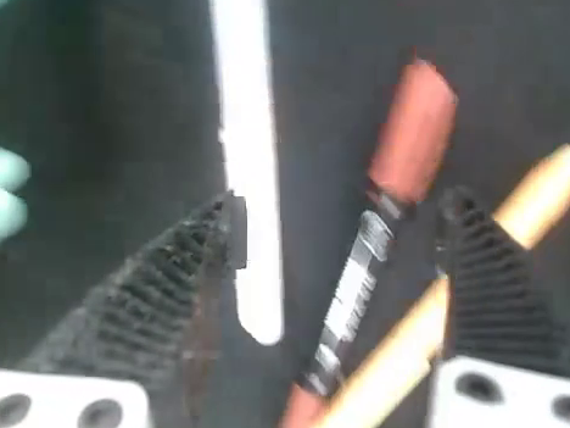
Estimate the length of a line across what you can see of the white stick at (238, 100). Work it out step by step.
Physical size ≈ 1.8 cm
Opposite edges: (219, 102), (272, 97)
Size in pixels = √((272 - 219)² + (102 - 97)²) = 53 px
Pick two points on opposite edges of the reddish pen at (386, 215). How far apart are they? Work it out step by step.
Physical size ≈ 12.6 cm
Opposite edges: (319, 409), (437, 72)
Size in pixels = √((437 - 319)² + (409 - 72)²) = 357 px
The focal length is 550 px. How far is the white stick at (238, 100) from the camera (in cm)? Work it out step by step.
Distance = focal length · physical size / size in pixels = 550 · 1.8 / 53 = 18.7 cm
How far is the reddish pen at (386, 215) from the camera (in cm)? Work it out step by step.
Distance = focal length · physical size / size in pixels = 550 · 12.6 / 357 = 19.4 cm
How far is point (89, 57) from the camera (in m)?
0.177
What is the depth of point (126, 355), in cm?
8.5
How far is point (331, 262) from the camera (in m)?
0.193
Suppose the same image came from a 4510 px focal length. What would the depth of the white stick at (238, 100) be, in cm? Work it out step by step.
Distance = focal length · physical size / size in pixels = 4510 · 1.8 / 53 = 153.2 cm
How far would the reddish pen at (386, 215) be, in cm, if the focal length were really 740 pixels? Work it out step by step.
Distance = focal length · physical size / size in pixels = 740 · 12.6 / 357 = 26.1 cm
